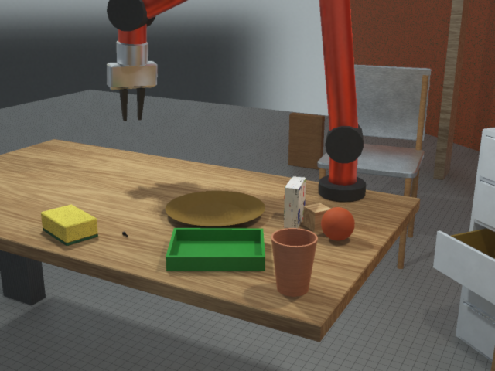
Need depth of the block at (314, 216) from the camera.
[A] 1.24 metres
[B] 1.84 metres
[C] 0.84 metres
=> [A]
Depth check: is the ball at (337, 223) in front of the plate at (215, 208) from the camera's point of view?
[A] No
[B] Yes
=> [B]
How far is the cup at (293, 260) from where the picture was taken?
[A] 0.12 metres
[B] 0.25 metres
[C] 0.49 metres
[D] 0.96 metres
=> [D]
the depth at the spot at pixel (246, 214)?
[A] 1.32 metres
[B] 0.82 metres
[C] 0.51 metres
=> [A]
Say the depth of the spot at pixel (373, 339).
[A] 2.19 metres
[B] 0.54 metres
[C] 1.37 metres
[D] 0.86 metres
=> [A]
What's the distance from my viewpoint to the spot at pixel (407, 107)?
[A] 18.85 metres
[B] 10.10 metres
[C] 5.41 metres
[D] 2.89 metres
=> [D]
Is the spot at pixel (332, 216) set back farther from the camera than the spot at pixel (484, 137)?
[A] Yes
[B] No
=> [B]
